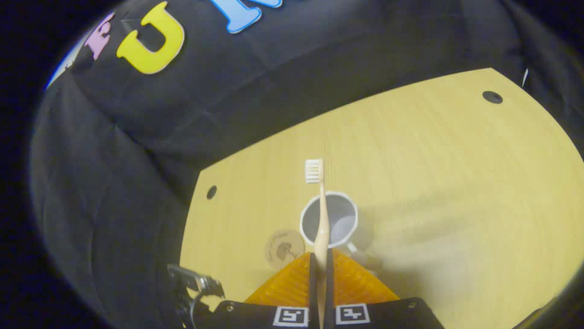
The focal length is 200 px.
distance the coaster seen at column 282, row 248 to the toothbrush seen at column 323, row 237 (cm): 24
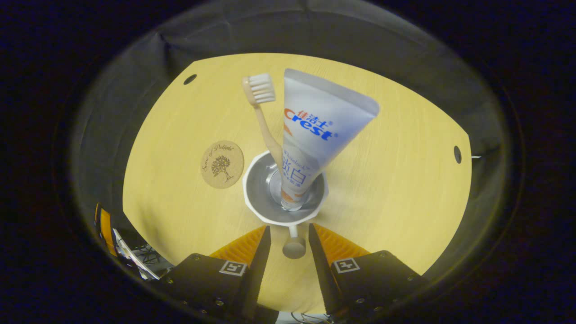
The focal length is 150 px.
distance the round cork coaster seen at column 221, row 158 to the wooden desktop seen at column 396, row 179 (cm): 32
